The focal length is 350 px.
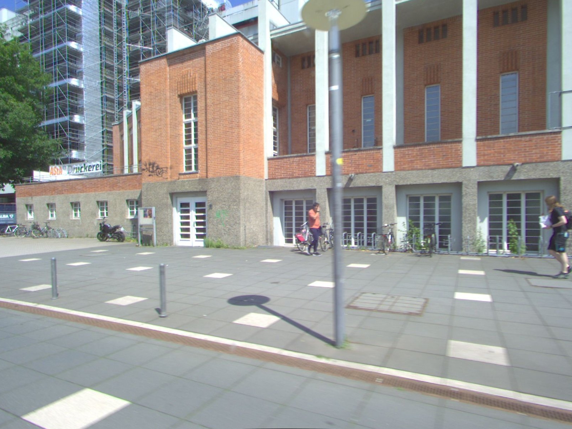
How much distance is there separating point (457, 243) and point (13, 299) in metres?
13.8

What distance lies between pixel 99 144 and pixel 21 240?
28562mm

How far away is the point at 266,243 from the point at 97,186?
14386 mm

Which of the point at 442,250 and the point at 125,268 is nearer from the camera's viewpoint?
the point at 125,268

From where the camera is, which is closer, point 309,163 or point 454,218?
point 454,218

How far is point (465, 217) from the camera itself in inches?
516

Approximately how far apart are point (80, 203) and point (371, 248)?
20997mm

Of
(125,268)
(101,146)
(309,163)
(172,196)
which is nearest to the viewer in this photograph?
(125,268)

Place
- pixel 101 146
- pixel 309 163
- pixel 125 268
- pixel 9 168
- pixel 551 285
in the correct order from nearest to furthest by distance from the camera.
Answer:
pixel 551 285
pixel 125 268
pixel 309 163
pixel 9 168
pixel 101 146

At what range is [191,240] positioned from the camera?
668 inches

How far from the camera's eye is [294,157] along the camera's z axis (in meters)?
16.3

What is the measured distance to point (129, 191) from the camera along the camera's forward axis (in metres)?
22.8

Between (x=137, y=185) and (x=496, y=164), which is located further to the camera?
(x=137, y=185)

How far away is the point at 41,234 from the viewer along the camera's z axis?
24.9 metres

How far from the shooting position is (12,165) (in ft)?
108

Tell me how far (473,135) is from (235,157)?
30.9 ft

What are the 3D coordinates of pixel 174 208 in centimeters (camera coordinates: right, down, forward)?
(-548, -29, 1731)

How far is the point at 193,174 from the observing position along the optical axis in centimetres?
1653

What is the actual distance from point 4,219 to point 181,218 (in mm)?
22768

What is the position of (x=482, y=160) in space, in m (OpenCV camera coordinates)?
(7.15, -1.90, 12.85)

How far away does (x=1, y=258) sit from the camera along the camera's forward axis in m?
13.6

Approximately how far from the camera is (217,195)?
15.8m

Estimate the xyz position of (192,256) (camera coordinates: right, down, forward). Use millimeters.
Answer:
(-3512, 1518, 13115)
